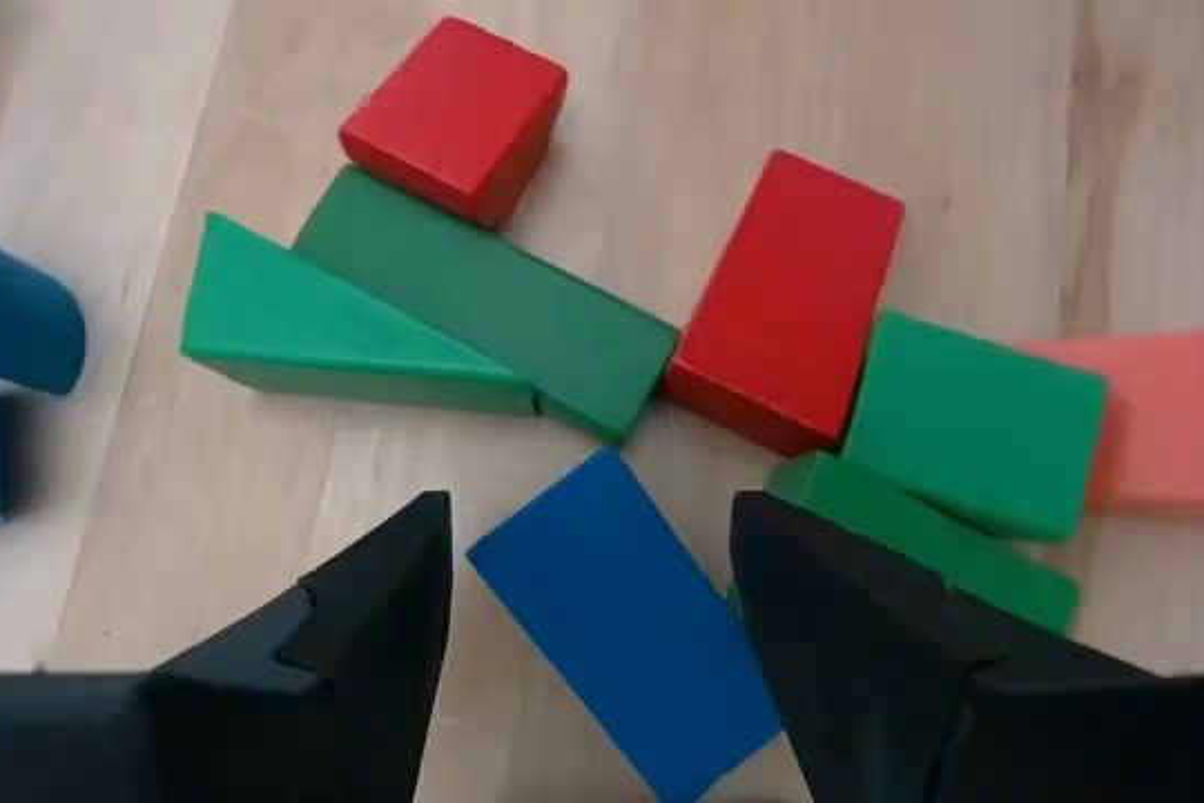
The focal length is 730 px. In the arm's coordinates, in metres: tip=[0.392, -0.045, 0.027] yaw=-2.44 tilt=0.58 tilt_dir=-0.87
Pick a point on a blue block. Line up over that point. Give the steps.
Blue block: pixel (625, 614)
Where the gripper would land: (579, 538)
Offset right in the image ≈ 0.007 m
Offset up in the image ≈ -0.012 m
Image right, in the arm's axes = (cos(yaw), sin(yaw)) = (cos(-2.44), sin(-2.44)) = (-0.764, -0.645)
Image up, in the arm's axes = (-sin(yaw), cos(yaw)) = (0.645, -0.764)
Move = offset right × image right + offset up × image up = 0.007 × (-0.764, -0.645) + (-0.012) × (0.645, -0.764) = (-0.013, 0.005) m
Target = tip + move = (0.392, -0.045) + (-0.013, 0.005) = (0.379, -0.040) m
Distance to move = √((-0.013)² + 0.005²) = 0.014 m
Lined up before the move (within 0.02 m)? 0.014 < 0.02, so yes
